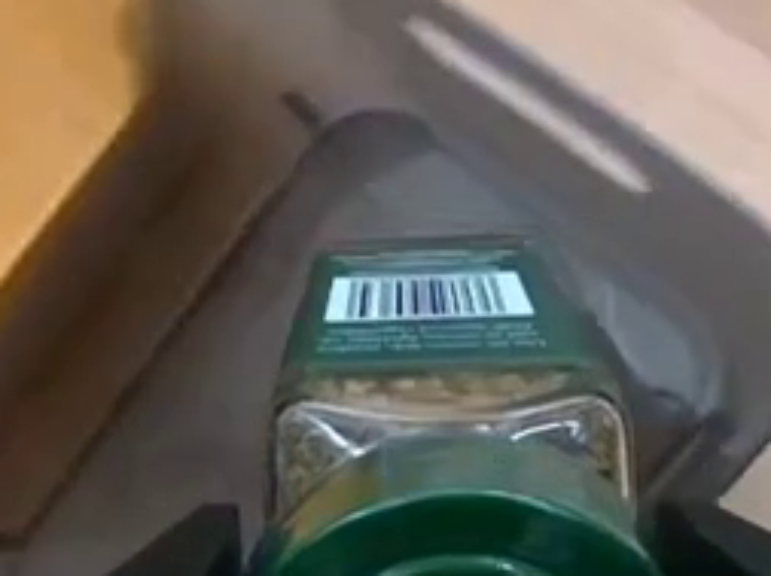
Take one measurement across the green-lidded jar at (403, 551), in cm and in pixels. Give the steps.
Real size: about 3.6 cm
Endpoints: (257, 551), (650, 551)
Size in pixels = 650 - 257 = 393 px
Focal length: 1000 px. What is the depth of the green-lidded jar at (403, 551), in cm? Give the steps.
Depth = focal length * real size / size in pixels = 1000 * 3.6 / 393 = 9.2 cm
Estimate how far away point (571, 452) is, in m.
0.106
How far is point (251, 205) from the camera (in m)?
0.269
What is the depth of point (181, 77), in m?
0.263
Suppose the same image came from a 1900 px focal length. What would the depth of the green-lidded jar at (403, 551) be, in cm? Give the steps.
Depth = focal length * real size / size in pixels = 1900 * 3.6 / 393 = 17.4 cm
